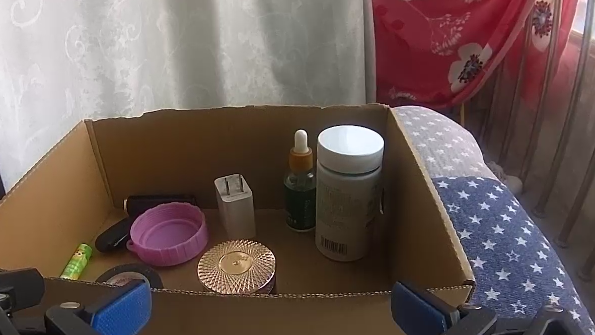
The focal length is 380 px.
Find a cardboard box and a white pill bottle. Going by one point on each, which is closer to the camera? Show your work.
Cardboard box: at (326, 328), depth ~ 16.1 cm
White pill bottle: at (349, 150), depth ~ 27.0 cm
Compare the depths: 16.1 < 27.0
Closer: cardboard box
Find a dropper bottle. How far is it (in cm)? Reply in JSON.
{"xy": [299, 182], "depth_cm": 33.4}
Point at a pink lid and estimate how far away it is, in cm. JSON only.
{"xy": [167, 235], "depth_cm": 35.0}
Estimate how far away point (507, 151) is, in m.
1.204
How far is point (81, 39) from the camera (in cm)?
53.2
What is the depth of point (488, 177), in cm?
41.3
